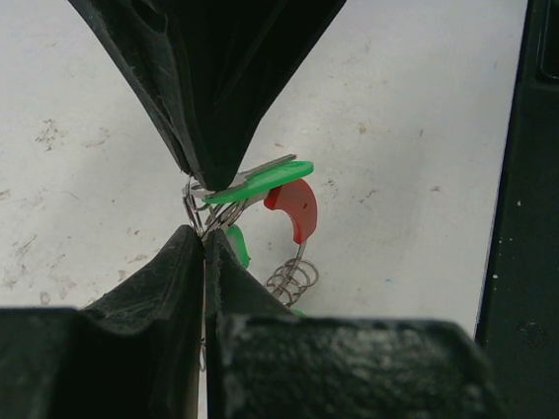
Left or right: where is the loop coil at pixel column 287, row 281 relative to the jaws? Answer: right
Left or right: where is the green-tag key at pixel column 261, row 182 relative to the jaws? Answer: right
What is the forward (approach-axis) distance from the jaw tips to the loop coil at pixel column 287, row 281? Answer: 5cm in the pointing direction.
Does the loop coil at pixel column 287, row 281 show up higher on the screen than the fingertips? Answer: No.
